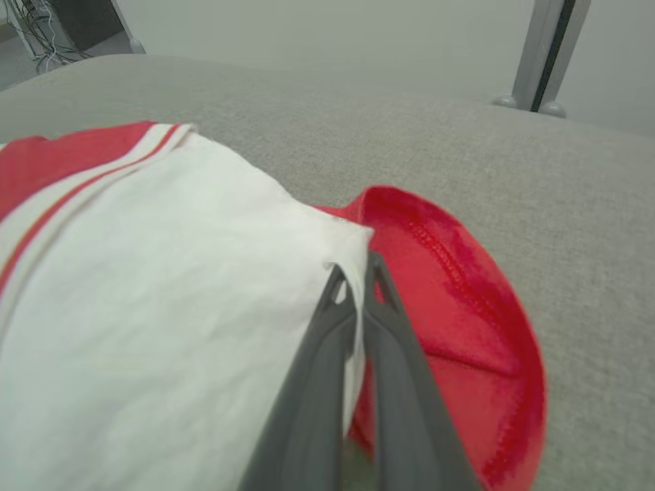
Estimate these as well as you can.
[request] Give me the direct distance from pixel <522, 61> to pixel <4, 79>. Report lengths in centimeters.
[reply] 226 centimeters
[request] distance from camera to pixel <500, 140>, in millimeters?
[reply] 209 millimeters
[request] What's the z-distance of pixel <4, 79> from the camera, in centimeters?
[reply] 166 centimeters
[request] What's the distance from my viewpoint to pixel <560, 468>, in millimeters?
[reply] 89 millimeters
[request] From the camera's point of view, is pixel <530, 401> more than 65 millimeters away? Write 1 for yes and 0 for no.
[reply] 1
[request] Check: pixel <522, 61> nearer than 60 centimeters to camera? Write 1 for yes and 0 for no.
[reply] 1
